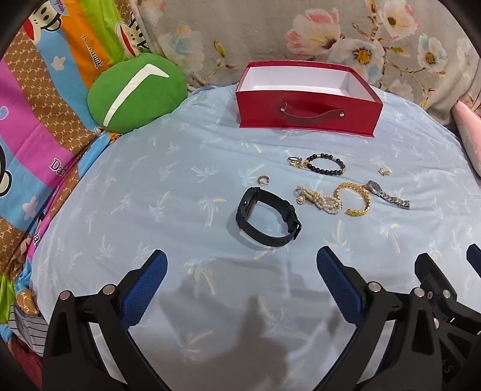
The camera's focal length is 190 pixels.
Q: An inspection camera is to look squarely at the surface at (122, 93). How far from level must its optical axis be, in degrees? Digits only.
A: 33
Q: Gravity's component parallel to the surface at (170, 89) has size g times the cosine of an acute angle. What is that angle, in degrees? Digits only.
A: 15
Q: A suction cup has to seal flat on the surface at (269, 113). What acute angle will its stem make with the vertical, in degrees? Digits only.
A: 83
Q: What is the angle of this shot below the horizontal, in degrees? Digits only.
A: 49
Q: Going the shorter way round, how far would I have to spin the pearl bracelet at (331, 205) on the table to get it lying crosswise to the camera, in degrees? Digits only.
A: 34
